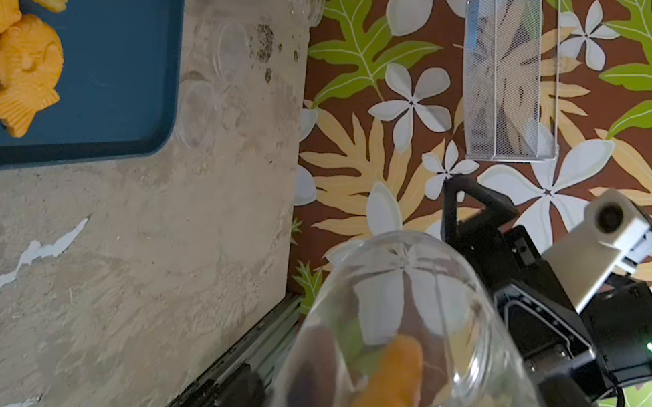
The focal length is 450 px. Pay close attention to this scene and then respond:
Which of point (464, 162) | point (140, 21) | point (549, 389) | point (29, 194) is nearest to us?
point (549, 389)

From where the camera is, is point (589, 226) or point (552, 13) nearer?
point (589, 226)

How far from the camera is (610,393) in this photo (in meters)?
0.31

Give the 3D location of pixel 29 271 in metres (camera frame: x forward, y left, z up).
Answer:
(0.330, 0.183, -0.037)

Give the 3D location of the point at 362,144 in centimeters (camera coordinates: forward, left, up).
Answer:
(79.1, -6.9, 10.1)

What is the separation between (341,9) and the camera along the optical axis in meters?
0.77

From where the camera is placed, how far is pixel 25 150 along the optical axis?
0.30 metres

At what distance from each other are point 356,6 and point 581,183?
18.81 inches

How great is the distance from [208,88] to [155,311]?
0.21 m

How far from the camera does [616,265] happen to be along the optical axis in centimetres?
29.3

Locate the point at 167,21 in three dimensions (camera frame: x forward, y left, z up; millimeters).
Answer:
(396, 131, 147)

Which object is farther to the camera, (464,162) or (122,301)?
(464,162)

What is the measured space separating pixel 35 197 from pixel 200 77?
0.19 meters

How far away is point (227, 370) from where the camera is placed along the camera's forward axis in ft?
2.02

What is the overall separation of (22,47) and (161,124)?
14.0cm

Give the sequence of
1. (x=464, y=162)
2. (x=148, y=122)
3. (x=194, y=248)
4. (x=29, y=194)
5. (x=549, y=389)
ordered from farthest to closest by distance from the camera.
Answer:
(x=464, y=162), (x=194, y=248), (x=148, y=122), (x=29, y=194), (x=549, y=389)

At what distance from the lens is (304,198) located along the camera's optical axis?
838 mm

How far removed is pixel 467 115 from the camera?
665 millimetres

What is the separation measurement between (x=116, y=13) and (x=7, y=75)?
0.10 meters

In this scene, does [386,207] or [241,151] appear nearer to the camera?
[241,151]

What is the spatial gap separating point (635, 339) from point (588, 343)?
0.365ft

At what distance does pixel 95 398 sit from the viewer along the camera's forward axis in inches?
16.18

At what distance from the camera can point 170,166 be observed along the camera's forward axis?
17.49 inches
